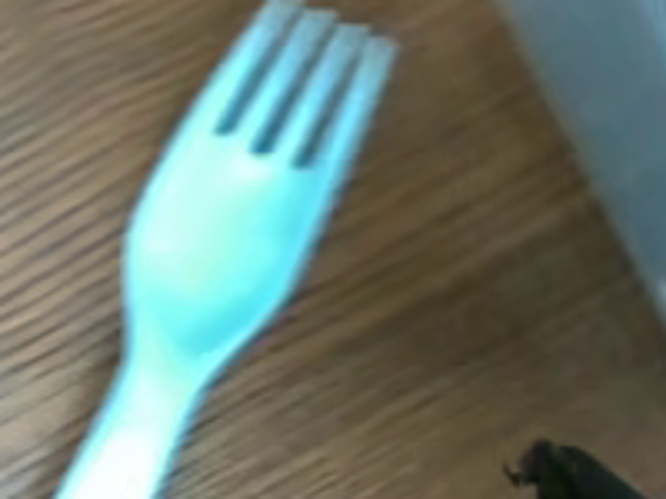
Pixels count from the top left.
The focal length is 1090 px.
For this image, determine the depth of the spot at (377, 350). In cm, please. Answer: Approximately 17.6 cm.
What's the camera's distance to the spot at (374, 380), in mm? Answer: Somewhere near 178 mm.
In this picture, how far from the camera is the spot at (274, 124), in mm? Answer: 159 mm, roughly.
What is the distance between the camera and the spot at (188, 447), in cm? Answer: I'd estimate 17.6 cm.
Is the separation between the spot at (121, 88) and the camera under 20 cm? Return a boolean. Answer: True
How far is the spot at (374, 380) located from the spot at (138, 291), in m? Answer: My estimate is 0.041 m.
